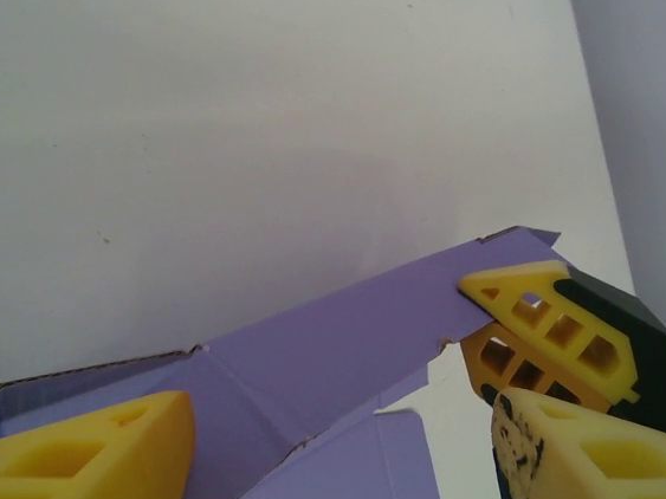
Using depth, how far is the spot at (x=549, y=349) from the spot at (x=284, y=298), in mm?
Approximately 140 mm
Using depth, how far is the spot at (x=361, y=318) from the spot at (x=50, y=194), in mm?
Approximately 138 mm
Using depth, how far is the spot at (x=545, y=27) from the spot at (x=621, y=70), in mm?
Approximately 147 mm
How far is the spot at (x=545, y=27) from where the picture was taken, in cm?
Approximately 50.2 cm
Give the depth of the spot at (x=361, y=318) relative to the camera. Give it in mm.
Approximately 154 mm
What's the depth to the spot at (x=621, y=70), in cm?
Approximately 57.2 cm
